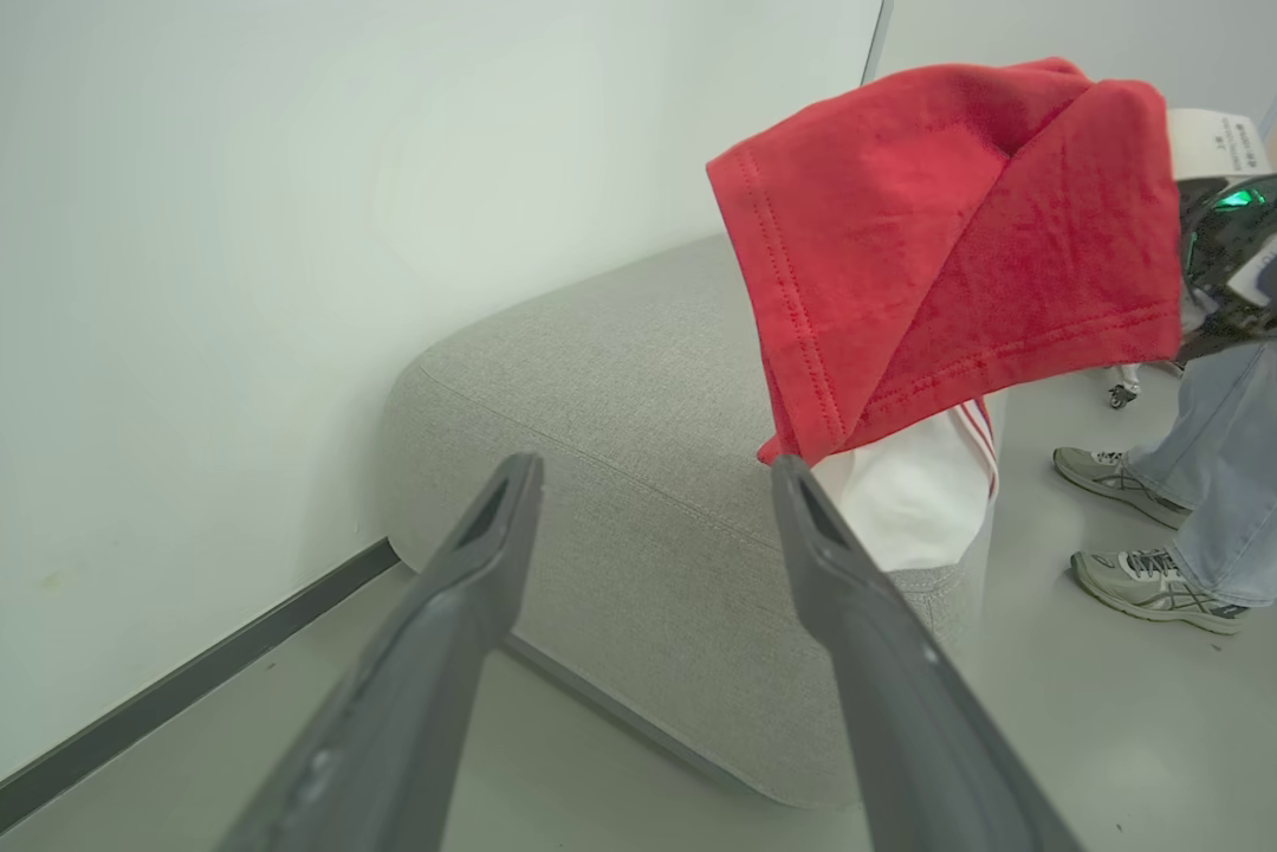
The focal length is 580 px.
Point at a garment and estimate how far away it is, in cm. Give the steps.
Position in the image: (950, 205)
Opposite edges: (748, 288), (1177, 210)
Apparent size = √((1177 − 748)² + (288 − 210)²) = 436 px
Actual size ≈ 14.7 cm
Distance from the camera = focal length × actual size / apparent size = 580 × 14.7 / 436 = 19.6 cm
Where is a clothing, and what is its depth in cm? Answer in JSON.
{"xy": [1239, 465], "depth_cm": 76.8}
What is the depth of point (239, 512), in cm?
53.4
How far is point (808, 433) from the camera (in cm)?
22.8
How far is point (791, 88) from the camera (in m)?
1.147
